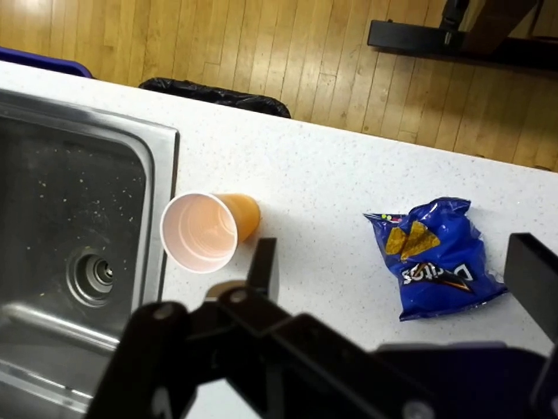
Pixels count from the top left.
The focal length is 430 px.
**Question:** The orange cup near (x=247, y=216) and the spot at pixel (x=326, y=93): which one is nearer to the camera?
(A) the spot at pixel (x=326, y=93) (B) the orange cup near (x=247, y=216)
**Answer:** B

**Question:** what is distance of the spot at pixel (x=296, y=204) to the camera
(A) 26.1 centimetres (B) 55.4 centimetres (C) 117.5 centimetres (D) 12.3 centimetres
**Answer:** B

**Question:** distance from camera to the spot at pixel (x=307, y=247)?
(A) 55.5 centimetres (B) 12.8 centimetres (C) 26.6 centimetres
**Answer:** A

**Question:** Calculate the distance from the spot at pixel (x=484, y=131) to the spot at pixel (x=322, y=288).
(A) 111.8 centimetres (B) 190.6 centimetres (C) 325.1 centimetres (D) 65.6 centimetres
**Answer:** A

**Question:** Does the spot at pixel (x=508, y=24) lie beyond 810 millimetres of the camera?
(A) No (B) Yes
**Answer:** B

